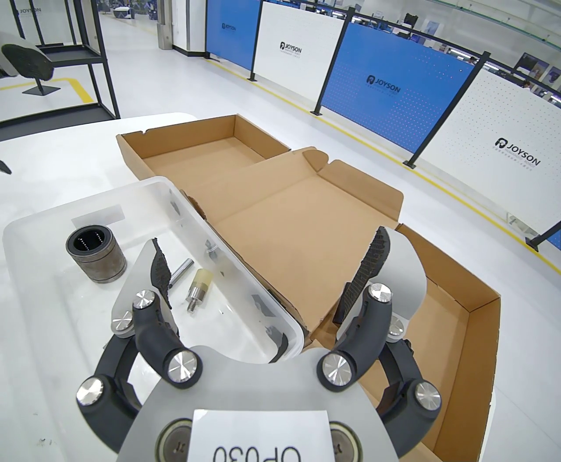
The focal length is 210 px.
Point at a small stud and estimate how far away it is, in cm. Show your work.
Pixel: (198, 285)
Endpoints: (189, 311), (206, 270)
Apparent size = √((206 - 189)² + (311 - 270)²) = 44 px
Actual size ≈ 5.9 cm
Depth = focal length · actual size / apparent size = 210 · 5.9 / 44 = 28.2 cm
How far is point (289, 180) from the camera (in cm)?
44.8
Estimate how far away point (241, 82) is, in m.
3.01
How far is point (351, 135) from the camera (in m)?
2.44
